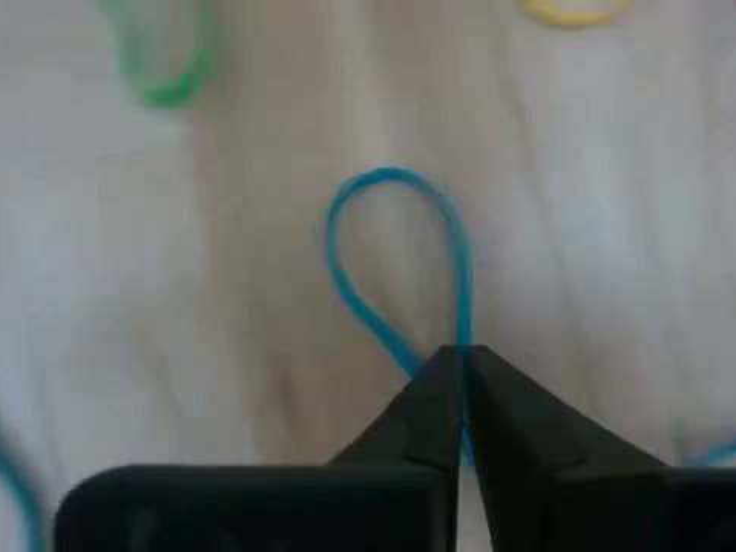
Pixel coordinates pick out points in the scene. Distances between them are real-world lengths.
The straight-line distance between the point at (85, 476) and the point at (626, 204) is 14 cm.
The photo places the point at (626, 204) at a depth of 11 cm.
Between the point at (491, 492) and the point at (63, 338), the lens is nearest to the point at (491, 492).
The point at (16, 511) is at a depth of 12 cm.
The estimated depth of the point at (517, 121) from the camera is 11 cm.
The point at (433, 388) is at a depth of 8 cm.
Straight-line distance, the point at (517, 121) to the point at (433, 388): 6 cm.
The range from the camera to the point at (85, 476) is 12 cm.
